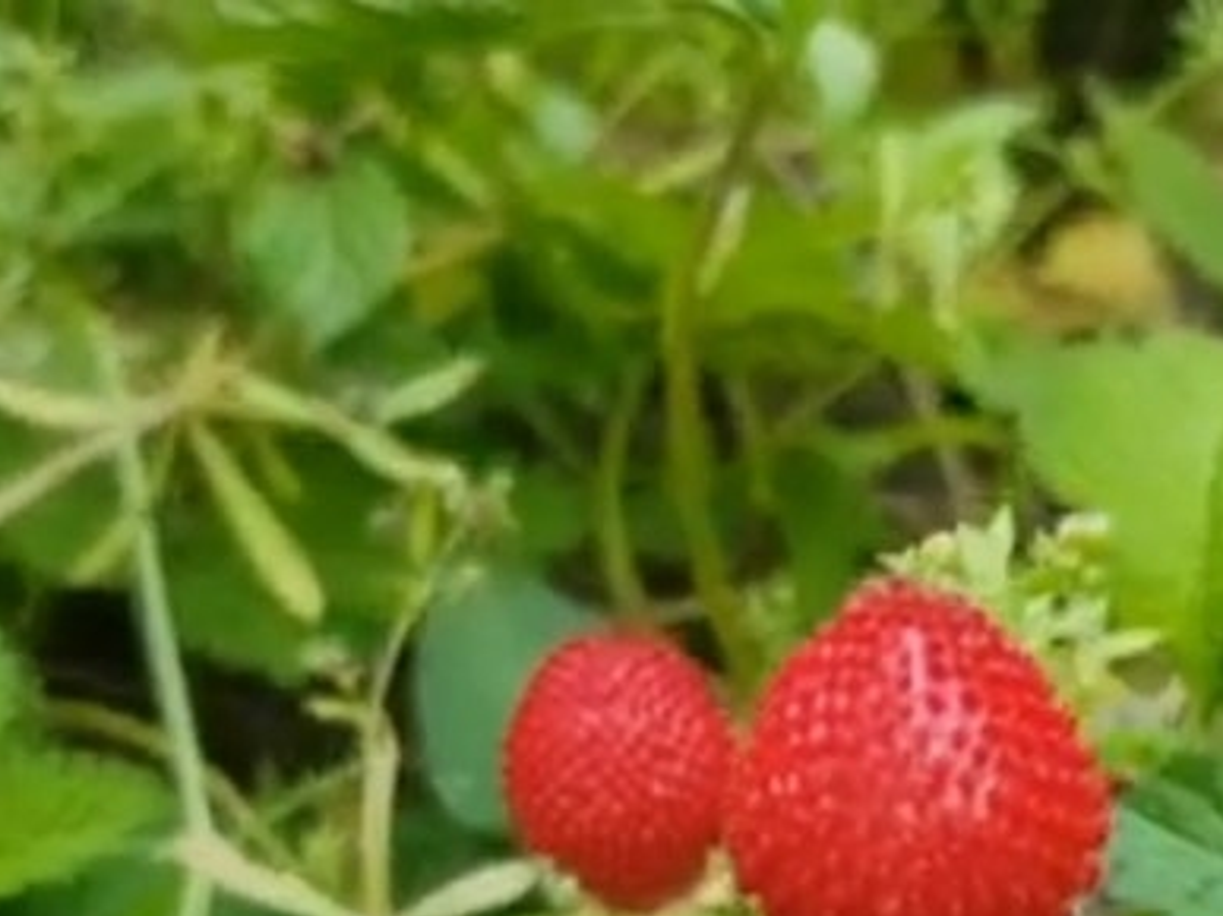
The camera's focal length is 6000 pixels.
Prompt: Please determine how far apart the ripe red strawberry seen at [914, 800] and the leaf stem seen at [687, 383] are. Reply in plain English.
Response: From the ripe red strawberry seen at [914, 800] to the leaf stem seen at [687, 383] it is 2.7 in.

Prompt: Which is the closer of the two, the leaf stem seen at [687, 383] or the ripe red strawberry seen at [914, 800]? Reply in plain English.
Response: Checking the leaf stem seen at [687, 383] against the ripe red strawberry seen at [914, 800], the one with less depth is the ripe red strawberry.

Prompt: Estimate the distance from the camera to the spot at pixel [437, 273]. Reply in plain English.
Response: From the lens, the spot at pixel [437, 273] is about 10.1 in away.

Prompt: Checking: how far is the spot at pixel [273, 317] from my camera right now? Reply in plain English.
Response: Looking through the camera, the spot at pixel [273, 317] is about 9.7 in away.

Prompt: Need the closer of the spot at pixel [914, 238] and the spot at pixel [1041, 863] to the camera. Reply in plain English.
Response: Depth-wise, of the spot at pixel [914, 238] and the spot at pixel [1041, 863], the nearer is the spot at pixel [1041, 863].

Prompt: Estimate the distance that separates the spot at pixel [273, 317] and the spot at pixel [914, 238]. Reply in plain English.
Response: The distance from the spot at pixel [273, 317] to the spot at pixel [914, 238] is 1.0 in.

